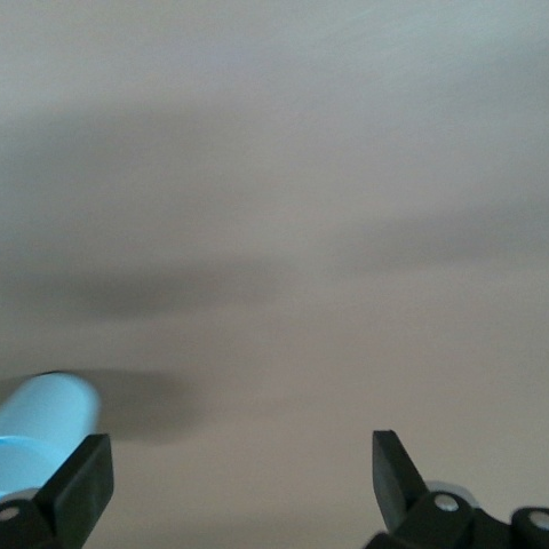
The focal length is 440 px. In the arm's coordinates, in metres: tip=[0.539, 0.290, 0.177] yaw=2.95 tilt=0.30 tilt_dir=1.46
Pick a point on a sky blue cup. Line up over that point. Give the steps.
Sky blue cup: pixel (36, 429)
Spot straight below the gripper: (250, 259)
Error right in the picture ≈ -0.147 m
Error up in the picture ≈ -0.094 m
Picture right, in the arm's axes = (cos(yaw), sin(yaw)) = (cos(2.95), sin(2.95)) = (-0.982, 0.190)
Picture up, in the arm's axes = (-sin(yaw), cos(yaw)) = (-0.190, -0.982)
Move = error right × picture right + error up × picture up = -0.147 × (-0.982, 0.190) + (-0.094) × (-0.190, -0.982) = (0.162, 0.064) m
Target = tip + move = (0.539, 0.290) + (0.162, 0.064) = (0.701, 0.354) m
Distance to move = √(0.162² + 0.064²) = 0.174 m
Lined up before moving (within 0.02 m)? 0.174 ≥ 0.02, so no
